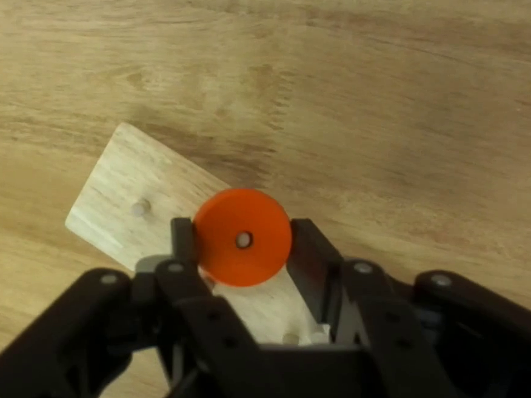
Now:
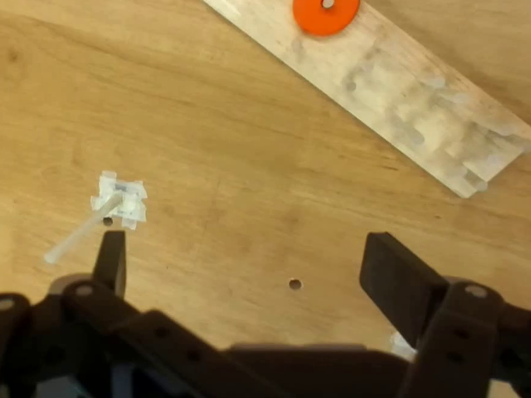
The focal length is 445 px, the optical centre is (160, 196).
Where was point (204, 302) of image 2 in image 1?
out of view
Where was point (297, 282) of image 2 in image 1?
out of view
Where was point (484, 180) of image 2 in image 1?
out of view
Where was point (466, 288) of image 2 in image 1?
on the gripper
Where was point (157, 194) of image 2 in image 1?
out of view
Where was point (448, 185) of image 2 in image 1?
out of view
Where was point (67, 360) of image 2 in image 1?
on the gripper
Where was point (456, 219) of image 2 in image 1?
out of view
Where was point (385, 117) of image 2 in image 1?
out of view
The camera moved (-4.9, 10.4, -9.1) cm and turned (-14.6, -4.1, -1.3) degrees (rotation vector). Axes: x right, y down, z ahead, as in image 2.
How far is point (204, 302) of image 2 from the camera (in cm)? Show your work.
Match in image 1: out of view, so can't triangulate
Estimated depth ≈ 37.5 cm
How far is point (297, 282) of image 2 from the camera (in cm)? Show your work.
Match in image 1: out of view, so can't triangulate
Estimated depth ≈ 34.6 cm
